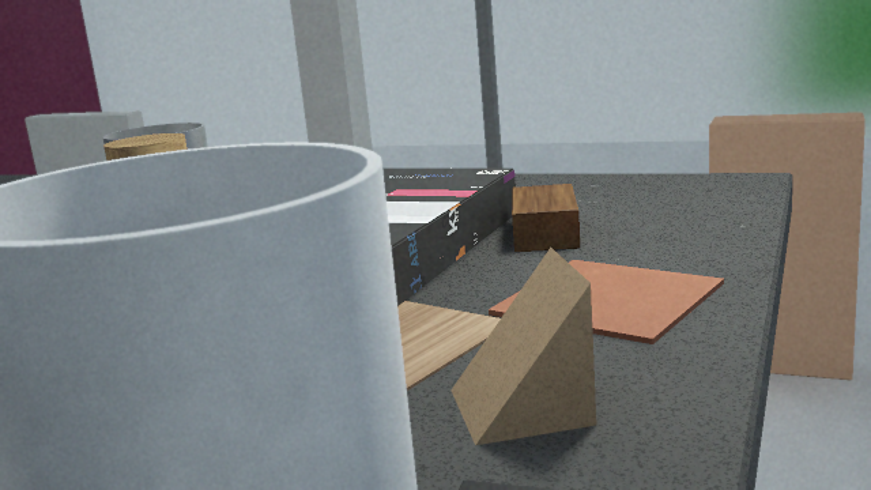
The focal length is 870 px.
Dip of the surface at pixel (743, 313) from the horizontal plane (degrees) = 0
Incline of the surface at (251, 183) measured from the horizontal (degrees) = 90
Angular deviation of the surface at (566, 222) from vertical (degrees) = 0
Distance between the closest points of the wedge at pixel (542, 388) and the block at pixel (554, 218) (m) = 0.156
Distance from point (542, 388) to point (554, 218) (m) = 0.202
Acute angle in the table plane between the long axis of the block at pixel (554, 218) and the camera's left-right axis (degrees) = 85
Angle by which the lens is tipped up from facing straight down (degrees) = 74
